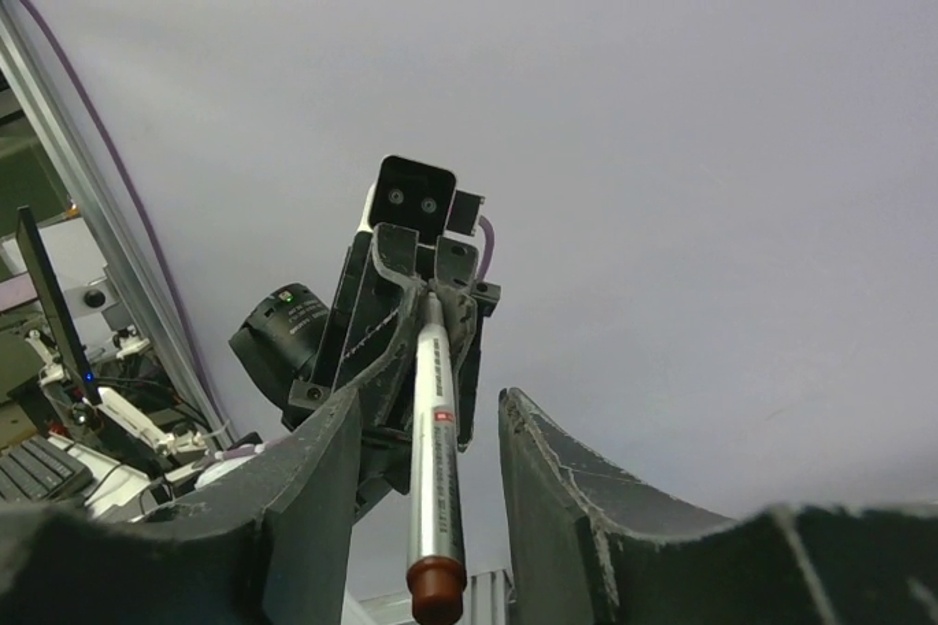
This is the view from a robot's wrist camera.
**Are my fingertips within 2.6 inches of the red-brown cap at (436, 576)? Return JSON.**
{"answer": true}

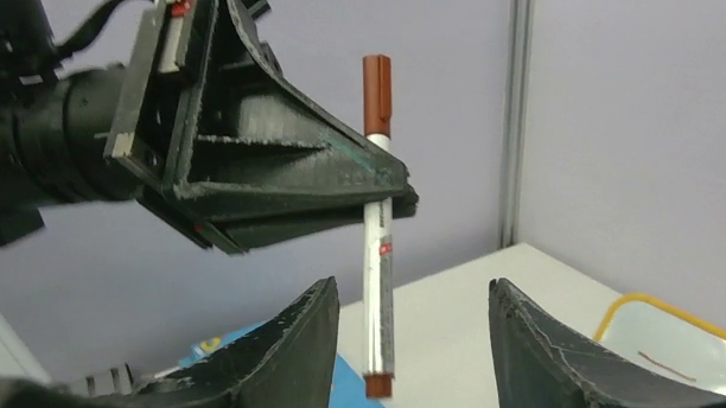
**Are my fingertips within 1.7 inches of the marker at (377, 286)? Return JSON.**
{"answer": true}

